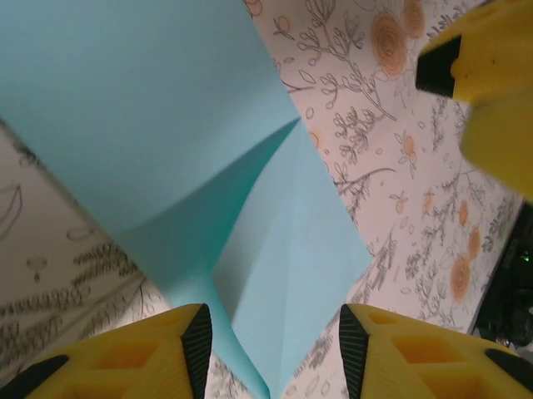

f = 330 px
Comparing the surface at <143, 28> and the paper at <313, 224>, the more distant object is the paper at <313, 224>.
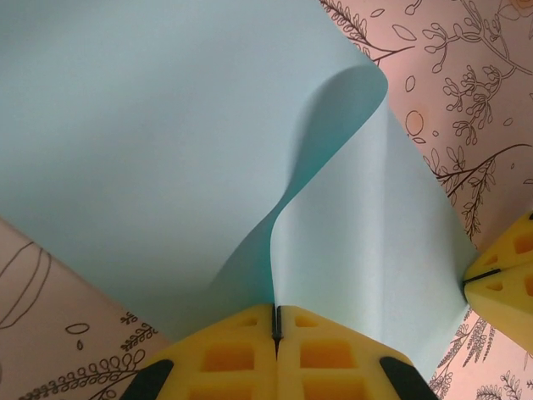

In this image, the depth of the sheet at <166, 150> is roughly 8.1 cm.
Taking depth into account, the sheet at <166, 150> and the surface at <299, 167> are 3.8 cm apart.
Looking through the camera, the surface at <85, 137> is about 7.4 cm away.
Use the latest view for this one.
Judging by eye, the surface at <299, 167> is 9.8 cm from the camera.
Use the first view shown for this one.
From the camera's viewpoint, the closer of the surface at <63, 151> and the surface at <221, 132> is the surface at <63, 151>.
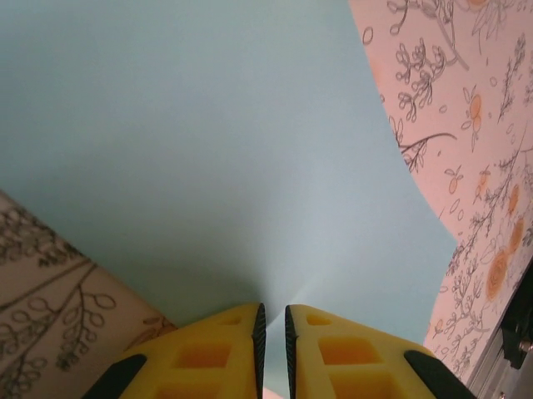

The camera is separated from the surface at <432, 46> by 13.1 cm.
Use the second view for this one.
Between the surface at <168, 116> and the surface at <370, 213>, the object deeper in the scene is the surface at <370, 213>.
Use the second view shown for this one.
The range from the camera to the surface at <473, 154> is 13.3 cm.
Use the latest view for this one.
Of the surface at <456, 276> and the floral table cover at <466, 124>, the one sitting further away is the surface at <456, 276>.
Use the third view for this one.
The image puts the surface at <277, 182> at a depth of 9.1 cm.
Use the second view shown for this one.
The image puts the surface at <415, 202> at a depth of 11.9 cm.
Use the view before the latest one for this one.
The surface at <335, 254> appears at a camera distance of 10.3 cm.
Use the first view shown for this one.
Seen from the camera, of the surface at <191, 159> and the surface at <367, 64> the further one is the surface at <367, 64>.
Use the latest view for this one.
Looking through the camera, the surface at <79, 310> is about 6.5 cm away.
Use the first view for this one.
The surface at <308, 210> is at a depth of 15.9 cm.
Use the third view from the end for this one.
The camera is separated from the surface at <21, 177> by 8.8 cm.
